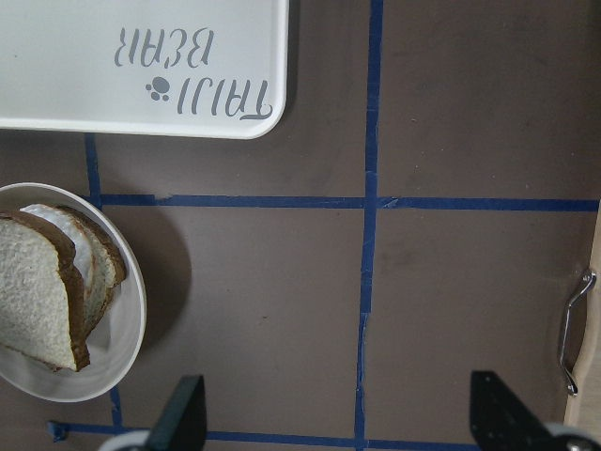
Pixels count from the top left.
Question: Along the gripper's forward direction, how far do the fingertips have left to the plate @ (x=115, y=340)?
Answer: ~0.251 metres.

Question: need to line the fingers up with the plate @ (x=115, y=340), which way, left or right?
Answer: Left.

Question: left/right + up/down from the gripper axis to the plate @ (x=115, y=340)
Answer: 0.192 metres to the left, then 0.081 metres down.

